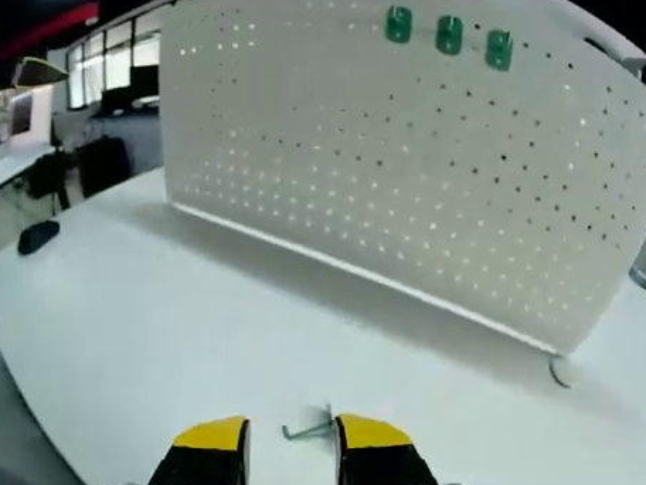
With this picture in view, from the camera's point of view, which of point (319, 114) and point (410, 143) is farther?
point (319, 114)

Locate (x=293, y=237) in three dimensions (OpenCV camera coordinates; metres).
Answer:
(-0.041, -0.007, 0.424)

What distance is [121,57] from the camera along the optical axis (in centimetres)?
358.1

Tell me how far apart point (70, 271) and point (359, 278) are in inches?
16.45

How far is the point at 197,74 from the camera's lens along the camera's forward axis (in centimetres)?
36.3

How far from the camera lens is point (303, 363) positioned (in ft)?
0.879

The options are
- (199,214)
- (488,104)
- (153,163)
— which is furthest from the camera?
(153,163)

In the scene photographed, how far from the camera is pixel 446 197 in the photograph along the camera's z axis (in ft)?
1.016

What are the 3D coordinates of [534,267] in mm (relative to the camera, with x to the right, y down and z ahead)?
(251, 20, 289)

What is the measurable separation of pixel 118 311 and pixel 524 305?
1.616ft

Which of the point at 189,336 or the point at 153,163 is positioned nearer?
the point at 189,336

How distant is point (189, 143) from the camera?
429mm

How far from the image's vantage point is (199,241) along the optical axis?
42.2cm

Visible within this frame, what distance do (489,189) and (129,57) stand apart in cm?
562.5

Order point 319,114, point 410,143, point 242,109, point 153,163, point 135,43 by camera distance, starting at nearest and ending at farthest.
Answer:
point 410,143 < point 319,114 < point 242,109 < point 153,163 < point 135,43

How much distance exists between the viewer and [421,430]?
217mm

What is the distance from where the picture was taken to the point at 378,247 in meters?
0.374

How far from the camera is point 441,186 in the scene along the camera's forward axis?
30.7 centimetres

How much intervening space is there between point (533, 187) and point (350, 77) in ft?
0.743

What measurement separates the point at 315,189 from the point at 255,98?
143 mm

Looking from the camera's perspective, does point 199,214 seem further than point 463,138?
Yes

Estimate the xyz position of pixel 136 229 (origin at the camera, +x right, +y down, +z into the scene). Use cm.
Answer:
(-30.9, -3.0, 43.4)

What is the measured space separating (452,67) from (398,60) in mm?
56
